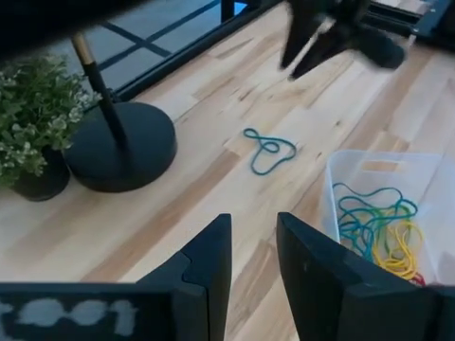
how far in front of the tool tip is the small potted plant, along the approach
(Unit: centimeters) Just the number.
15.4
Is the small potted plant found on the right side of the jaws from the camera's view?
No
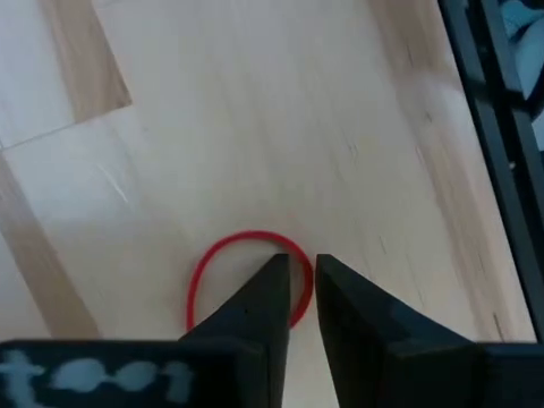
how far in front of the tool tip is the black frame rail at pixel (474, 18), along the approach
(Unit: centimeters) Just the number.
3.3
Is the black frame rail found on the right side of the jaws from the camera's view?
Yes
